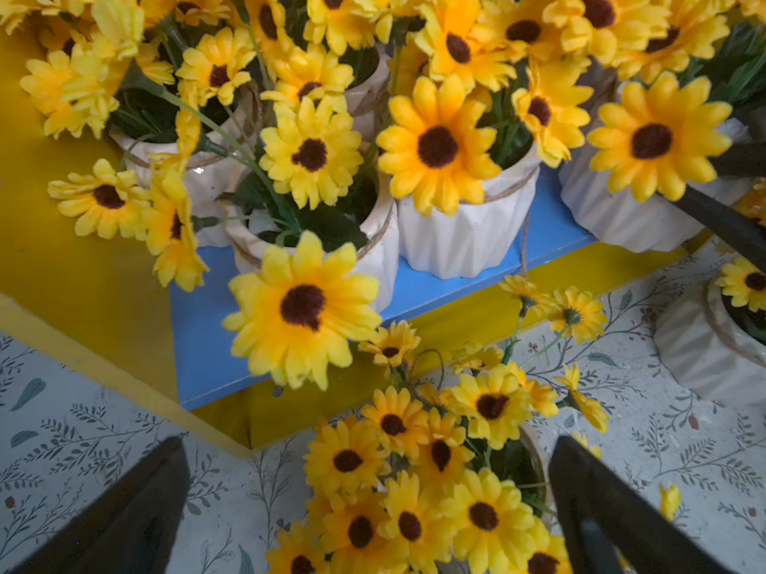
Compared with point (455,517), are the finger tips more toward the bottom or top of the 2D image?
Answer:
top
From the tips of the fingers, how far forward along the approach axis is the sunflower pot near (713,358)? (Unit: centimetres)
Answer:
16.1cm
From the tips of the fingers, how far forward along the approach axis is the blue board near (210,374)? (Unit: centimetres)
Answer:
9.5cm
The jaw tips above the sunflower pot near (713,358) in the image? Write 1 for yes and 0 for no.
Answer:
0
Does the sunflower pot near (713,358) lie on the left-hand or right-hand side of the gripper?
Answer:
right
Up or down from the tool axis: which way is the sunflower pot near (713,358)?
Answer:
down
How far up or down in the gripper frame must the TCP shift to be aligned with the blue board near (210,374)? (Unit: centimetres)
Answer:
down 6.9cm
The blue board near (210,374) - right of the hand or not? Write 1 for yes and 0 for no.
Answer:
0
